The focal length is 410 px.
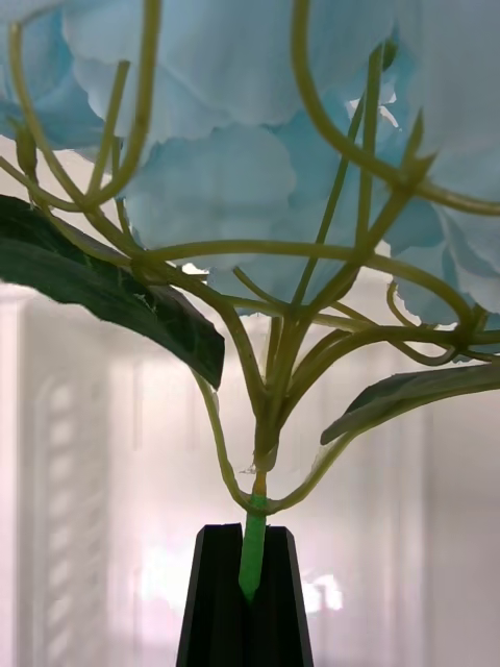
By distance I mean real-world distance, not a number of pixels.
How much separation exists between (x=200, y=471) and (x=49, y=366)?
0.492ft

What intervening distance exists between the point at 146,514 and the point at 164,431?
72 millimetres

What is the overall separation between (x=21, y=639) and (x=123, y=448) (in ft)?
0.475

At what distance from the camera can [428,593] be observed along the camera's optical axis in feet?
1.049

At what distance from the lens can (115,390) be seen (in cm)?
35.2

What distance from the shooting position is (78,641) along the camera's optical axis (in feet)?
1.092

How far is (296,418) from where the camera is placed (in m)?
0.333

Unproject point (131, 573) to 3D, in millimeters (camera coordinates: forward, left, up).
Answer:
(347, 99, -206)

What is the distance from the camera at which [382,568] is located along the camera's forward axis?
1.058 ft

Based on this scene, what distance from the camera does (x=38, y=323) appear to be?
308 mm

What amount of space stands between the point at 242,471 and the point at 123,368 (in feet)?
0.431

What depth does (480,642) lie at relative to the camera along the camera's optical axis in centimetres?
31.3

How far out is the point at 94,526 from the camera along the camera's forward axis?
0.348 m

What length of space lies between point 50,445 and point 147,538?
0.373 ft

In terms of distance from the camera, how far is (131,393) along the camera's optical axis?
0.352 meters

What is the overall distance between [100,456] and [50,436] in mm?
45

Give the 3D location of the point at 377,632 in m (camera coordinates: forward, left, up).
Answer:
(0.321, -0.103, -0.237)

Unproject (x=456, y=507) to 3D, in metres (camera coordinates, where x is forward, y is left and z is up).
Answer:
(0.318, -0.164, -0.136)
